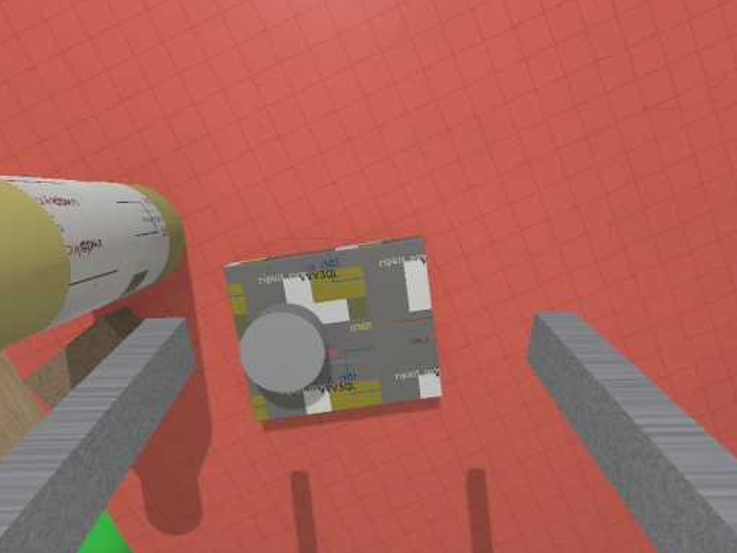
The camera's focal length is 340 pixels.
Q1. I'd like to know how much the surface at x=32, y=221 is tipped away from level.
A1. 90°

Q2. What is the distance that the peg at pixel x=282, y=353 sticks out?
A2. 1.4 centimetres

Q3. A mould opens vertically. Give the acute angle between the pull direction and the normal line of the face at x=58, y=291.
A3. 90°

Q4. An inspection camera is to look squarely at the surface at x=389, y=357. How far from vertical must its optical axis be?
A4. 0°

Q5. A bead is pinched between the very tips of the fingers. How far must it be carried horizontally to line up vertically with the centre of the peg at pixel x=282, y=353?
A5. 5.1 centimetres

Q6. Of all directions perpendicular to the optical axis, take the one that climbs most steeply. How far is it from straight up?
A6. 77°

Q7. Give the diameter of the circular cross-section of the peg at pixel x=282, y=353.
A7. 3.9 centimetres

